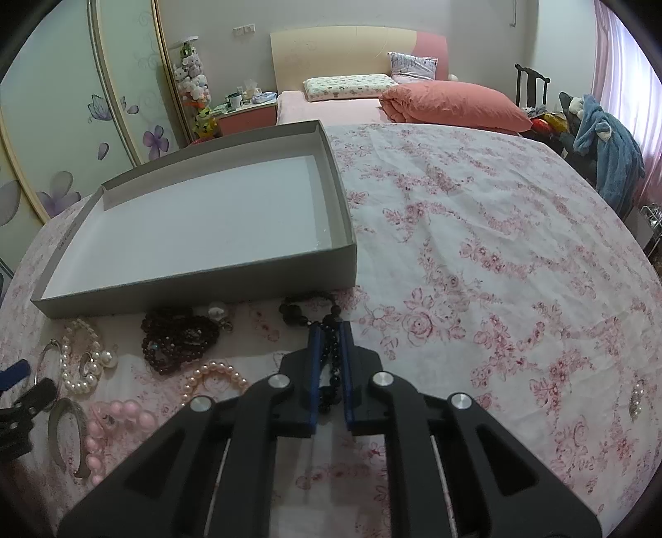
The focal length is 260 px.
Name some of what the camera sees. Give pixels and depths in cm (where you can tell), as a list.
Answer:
- flowered counter (476, 248): 16.0 cm
- black bead bracelet (331, 352)

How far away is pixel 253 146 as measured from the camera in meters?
0.258

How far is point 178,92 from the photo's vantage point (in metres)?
1.381

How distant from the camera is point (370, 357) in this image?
0.093m

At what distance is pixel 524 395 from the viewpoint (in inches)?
3.67

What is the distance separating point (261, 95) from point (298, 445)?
6.988 ft

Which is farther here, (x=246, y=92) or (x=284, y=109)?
(x=246, y=92)

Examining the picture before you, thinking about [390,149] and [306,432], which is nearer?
[306,432]

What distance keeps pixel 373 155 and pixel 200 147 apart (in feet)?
0.667

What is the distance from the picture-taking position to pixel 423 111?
33.88 inches

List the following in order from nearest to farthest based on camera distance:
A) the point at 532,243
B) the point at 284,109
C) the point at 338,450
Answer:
the point at 338,450
the point at 532,243
the point at 284,109

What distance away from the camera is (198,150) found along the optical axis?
0.251 meters

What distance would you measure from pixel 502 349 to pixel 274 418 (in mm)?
123

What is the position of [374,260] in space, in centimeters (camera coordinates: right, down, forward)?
(2.8, -0.6, 16.0)

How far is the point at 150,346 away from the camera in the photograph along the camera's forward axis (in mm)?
123

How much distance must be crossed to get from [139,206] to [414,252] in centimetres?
30.1

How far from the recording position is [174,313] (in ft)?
0.446

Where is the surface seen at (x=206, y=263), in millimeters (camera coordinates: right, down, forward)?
(-88, -5, 167)
